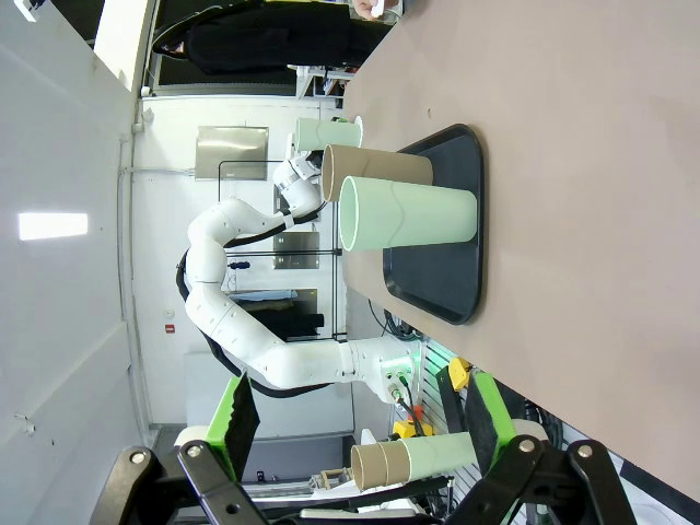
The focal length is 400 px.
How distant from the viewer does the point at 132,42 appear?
3.245 meters

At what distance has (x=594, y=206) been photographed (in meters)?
0.290

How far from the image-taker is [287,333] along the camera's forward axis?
4140 millimetres

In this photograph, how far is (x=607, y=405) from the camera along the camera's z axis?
0.271m

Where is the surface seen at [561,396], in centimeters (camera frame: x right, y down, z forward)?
(19.8, 11.8, 32.8)

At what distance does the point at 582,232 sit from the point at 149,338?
4.524 metres

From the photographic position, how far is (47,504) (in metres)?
1.626

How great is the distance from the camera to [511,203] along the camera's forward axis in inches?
15.94

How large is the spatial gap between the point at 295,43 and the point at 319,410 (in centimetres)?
397.3

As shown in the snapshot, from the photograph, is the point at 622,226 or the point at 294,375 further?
the point at 294,375

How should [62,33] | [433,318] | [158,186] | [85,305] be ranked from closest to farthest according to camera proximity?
[433,318] → [62,33] → [85,305] → [158,186]

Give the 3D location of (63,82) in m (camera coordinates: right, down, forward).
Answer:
(-2.073, -1.357, 2.066)

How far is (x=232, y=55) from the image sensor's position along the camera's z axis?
2085mm

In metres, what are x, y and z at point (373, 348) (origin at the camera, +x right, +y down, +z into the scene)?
(0.053, 0.196, 1.004)

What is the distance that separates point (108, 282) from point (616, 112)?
4.012m

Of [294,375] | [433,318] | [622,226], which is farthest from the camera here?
[294,375]

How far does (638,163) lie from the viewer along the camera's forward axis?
23.9cm

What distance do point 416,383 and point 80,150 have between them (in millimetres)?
3098

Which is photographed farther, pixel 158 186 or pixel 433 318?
pixel 158 186

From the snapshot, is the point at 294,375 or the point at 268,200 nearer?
the point at 294,375

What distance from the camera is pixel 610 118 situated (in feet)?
0.849

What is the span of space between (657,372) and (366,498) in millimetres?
559

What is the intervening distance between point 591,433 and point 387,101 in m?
0.697
